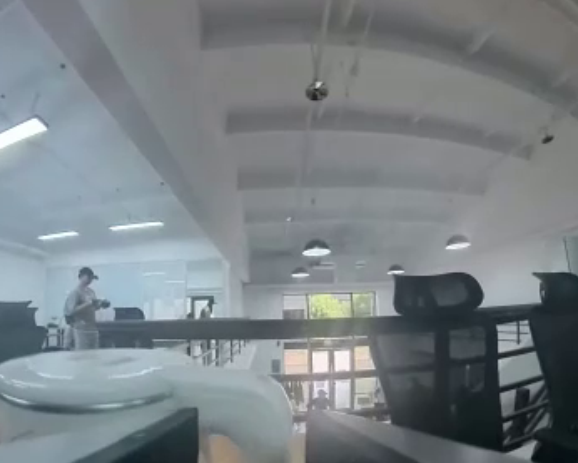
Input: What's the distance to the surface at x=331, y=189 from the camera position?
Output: ~16.2 ft
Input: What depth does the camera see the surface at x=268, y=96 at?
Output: ~10.2 ft
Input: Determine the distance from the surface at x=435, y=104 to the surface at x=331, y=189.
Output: ~7.5 ft
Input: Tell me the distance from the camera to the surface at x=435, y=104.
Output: ~10.5 ft
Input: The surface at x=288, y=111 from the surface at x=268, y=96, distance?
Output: ~1.2 ft
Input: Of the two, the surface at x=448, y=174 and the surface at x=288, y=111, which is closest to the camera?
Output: the surface at x=288, y=111
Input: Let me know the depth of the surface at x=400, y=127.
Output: ~11.8 ft
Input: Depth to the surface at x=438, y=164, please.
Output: ~14.4 ft
